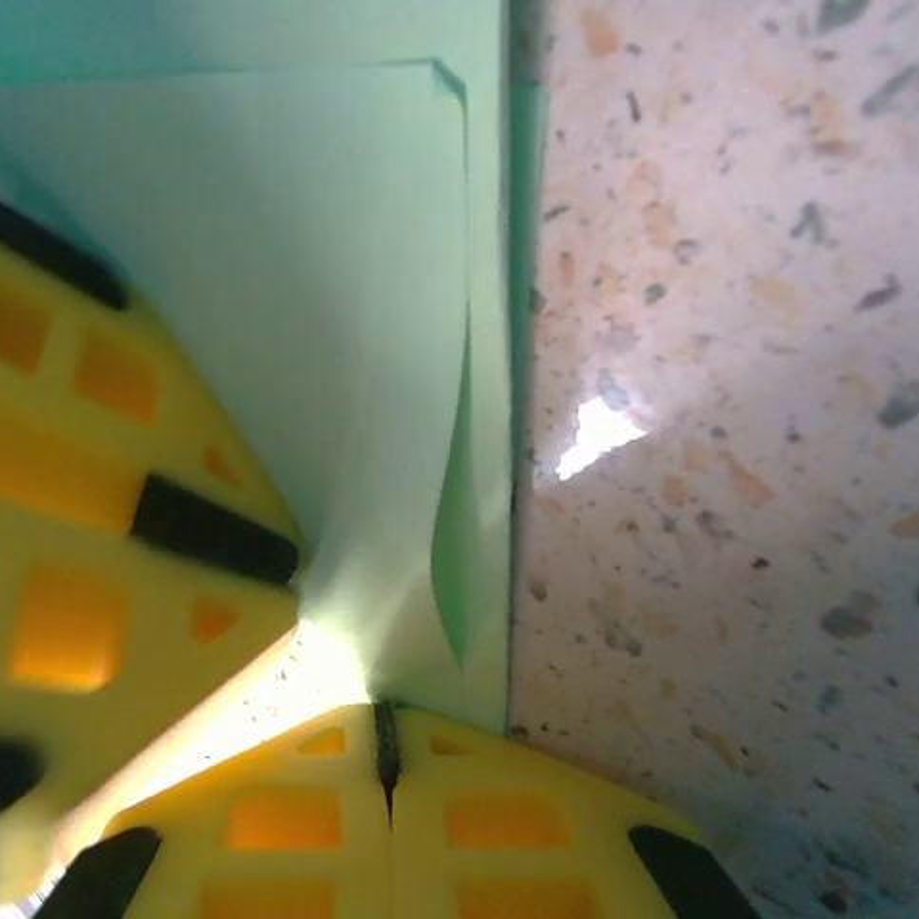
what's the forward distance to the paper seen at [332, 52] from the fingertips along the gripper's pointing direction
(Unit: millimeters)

5

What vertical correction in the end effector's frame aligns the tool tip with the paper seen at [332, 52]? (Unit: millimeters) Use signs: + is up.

76

